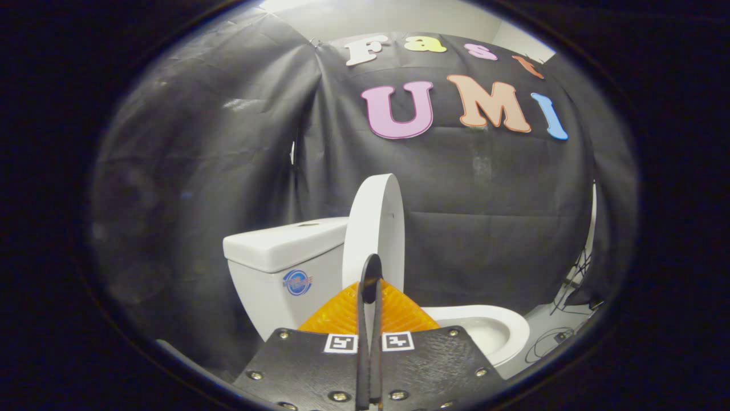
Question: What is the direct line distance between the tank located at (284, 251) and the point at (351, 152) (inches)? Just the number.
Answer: 25

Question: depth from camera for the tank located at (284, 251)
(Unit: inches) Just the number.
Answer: 8

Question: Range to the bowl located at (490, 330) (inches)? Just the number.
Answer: 13

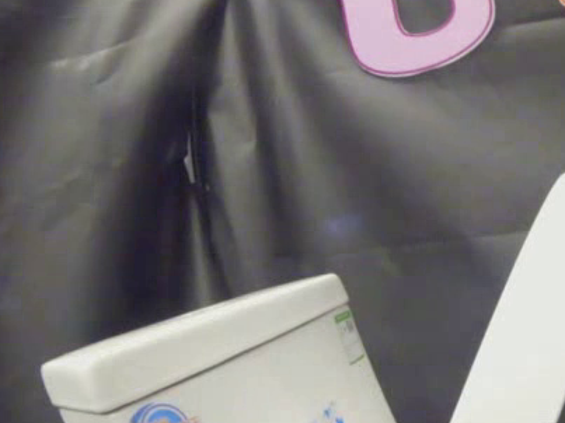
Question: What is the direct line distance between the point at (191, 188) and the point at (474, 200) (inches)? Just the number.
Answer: 19

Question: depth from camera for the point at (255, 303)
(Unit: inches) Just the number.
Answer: 16

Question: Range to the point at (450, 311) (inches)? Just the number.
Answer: 26

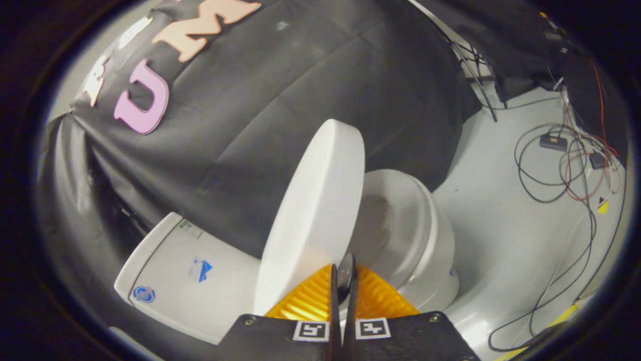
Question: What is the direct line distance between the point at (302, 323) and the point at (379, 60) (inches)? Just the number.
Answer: 28

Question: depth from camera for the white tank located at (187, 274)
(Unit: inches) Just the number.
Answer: 13

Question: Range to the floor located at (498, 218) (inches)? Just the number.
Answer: 16

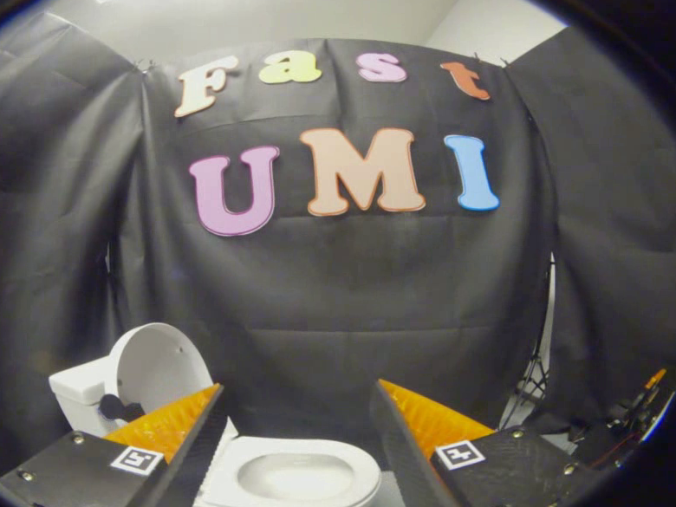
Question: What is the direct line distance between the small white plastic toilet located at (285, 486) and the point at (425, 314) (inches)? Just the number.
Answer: 26

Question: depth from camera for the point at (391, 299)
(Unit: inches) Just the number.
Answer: 31

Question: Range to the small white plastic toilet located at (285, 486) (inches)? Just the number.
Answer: 17

